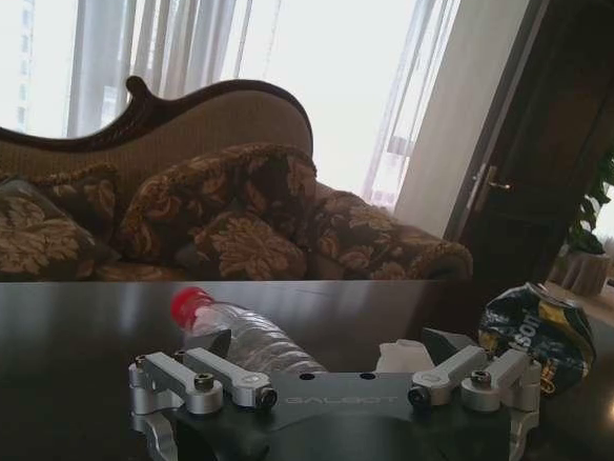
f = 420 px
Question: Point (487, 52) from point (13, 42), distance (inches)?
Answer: 83 in

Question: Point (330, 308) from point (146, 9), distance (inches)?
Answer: 76 in

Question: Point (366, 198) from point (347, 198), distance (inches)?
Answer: 54 in

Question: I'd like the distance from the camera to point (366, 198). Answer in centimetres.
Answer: 298 cm

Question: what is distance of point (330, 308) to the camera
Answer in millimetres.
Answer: 474 mm

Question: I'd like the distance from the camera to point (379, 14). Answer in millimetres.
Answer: 2549 mm

